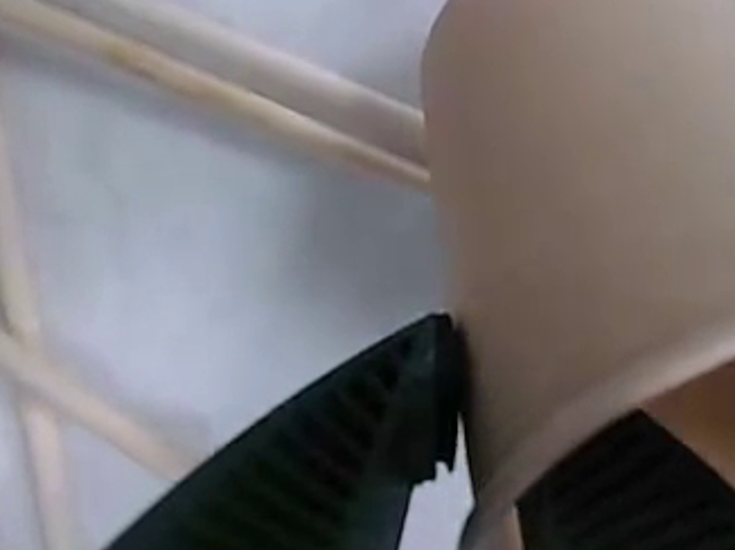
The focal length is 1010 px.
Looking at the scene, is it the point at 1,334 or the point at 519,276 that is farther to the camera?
the point at 1,334

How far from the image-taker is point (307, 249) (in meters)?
0.193

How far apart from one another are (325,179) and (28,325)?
5.9cm

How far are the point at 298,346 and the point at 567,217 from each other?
8.8 centimetres

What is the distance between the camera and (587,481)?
0.344 ft

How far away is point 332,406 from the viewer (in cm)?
12.0

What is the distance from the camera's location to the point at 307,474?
0.353ft

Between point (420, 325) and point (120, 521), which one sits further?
point (120, 521)

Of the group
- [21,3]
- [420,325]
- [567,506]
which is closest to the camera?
[567,506]

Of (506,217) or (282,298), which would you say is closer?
(506,217)

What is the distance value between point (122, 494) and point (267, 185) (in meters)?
0.062

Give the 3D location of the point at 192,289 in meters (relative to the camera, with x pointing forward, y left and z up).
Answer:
(0.195, 0.032, -0.003)

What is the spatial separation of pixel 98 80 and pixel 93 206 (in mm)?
23

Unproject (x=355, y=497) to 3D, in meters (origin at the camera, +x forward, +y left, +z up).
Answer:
(0.104, 0.001, -0.022)

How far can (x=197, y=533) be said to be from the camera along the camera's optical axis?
3.91 inches

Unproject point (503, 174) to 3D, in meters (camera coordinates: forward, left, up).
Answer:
(0.130, -0.017, 0.013)

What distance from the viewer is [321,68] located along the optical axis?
19.1cm

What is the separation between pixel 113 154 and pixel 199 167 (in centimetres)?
1.5

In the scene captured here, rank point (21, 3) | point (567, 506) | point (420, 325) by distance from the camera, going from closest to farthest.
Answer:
1. point (567, 506)
2. point (420, 325)
3. point (21, 3)

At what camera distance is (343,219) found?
19.2 centimetres

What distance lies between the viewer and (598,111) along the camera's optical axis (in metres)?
0.122

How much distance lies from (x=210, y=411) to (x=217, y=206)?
3.8 centimetres

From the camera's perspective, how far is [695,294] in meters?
0.097
